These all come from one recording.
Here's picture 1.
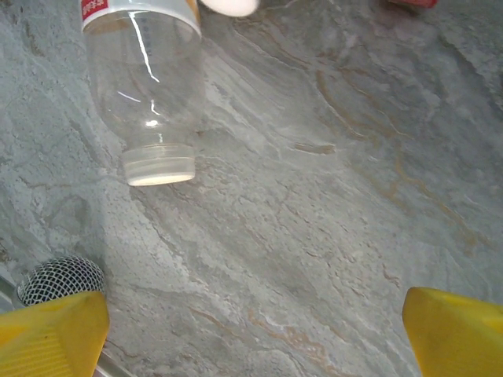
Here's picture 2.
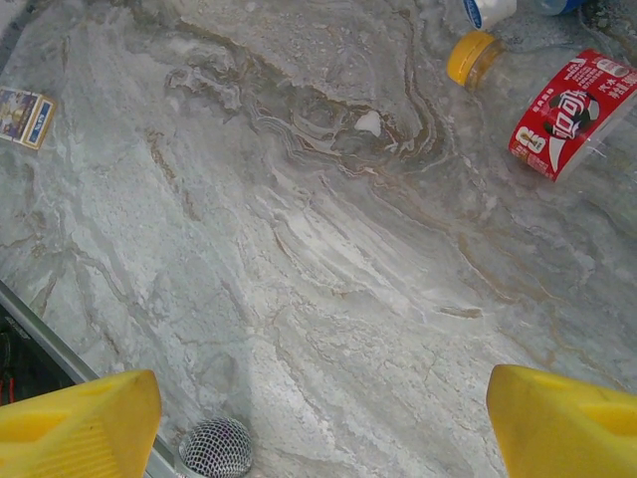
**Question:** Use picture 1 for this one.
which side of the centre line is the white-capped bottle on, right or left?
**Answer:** Left

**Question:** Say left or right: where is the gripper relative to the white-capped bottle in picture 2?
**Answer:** Left

